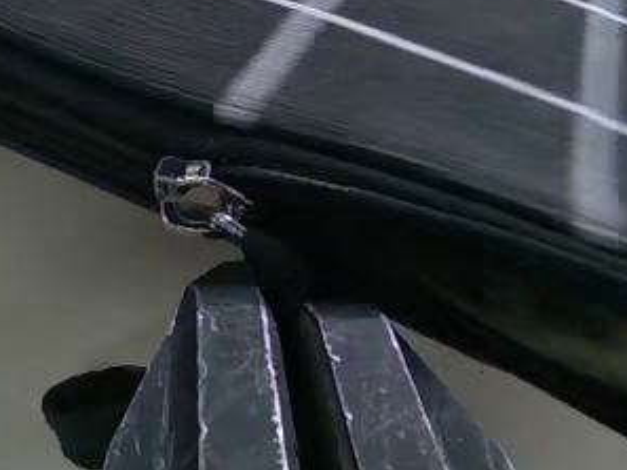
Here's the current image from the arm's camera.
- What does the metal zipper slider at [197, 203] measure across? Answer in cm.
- 1 centimeter, roughly.
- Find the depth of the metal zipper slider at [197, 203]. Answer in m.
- 0.10 meters from the camera.
